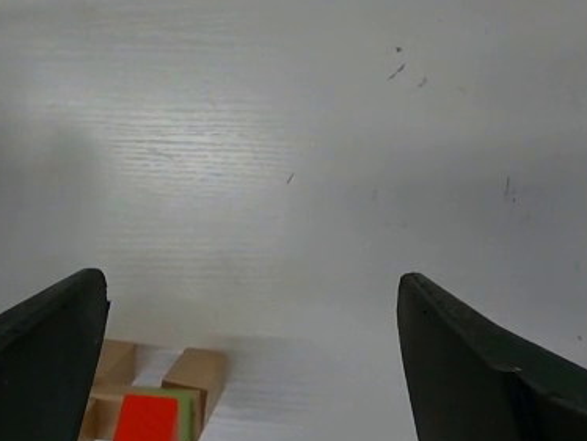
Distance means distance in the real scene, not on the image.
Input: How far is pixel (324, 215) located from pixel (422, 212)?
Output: 5.4 centimetres
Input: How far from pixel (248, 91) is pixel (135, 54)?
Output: 6.7 centimetres
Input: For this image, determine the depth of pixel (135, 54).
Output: 33.8 centimetres
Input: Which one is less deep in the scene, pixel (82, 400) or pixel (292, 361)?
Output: pixel (82, 400)
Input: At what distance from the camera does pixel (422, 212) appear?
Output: 33.7 centimetres
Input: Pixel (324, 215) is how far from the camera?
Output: 34.2 centimetres
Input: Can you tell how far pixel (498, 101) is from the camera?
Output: 32.4 centimetres
